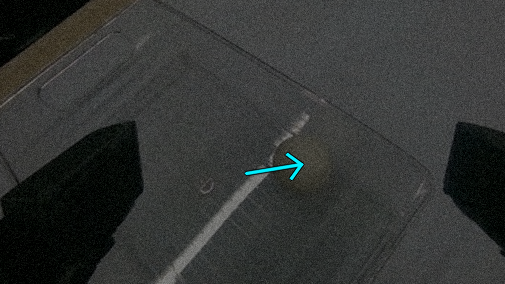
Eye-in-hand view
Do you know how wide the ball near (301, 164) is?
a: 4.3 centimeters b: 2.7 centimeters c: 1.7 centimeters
a
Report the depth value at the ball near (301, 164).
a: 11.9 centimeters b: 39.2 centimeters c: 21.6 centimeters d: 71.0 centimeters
c
